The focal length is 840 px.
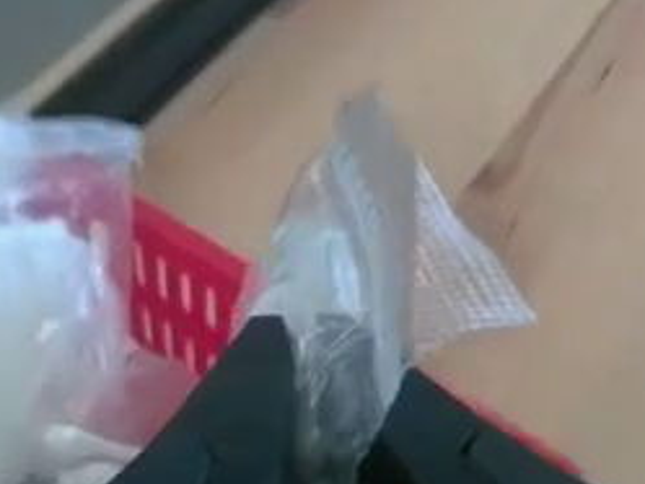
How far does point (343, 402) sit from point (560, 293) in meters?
0.159

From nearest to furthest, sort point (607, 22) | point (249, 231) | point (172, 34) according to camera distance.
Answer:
point (249, 231)
point (172, 34)
point (607, 22)

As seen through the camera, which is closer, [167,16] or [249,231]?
[249,231]

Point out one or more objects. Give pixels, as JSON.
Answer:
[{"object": "clear crinkly packet", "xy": [371, 257]}]

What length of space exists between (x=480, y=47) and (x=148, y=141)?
0.373 ft

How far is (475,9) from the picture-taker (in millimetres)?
292

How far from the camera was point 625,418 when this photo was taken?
213mm

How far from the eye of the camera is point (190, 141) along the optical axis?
0.860ft

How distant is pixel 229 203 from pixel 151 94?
4.7 cm

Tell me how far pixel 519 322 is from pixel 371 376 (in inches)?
5.73

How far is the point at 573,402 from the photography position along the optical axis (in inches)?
8.50

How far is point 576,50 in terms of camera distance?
28.1 cm

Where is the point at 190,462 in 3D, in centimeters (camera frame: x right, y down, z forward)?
(-1.1, 1.7, 6.7)

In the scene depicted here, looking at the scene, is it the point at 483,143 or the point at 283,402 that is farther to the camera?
the point at 483,143

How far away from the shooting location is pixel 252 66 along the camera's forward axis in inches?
11.00

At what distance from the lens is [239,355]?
0.297 ft

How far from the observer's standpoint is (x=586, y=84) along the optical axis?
27.3 cm

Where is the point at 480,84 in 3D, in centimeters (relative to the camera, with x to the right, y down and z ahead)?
(5.0, -5.1, 27.3)
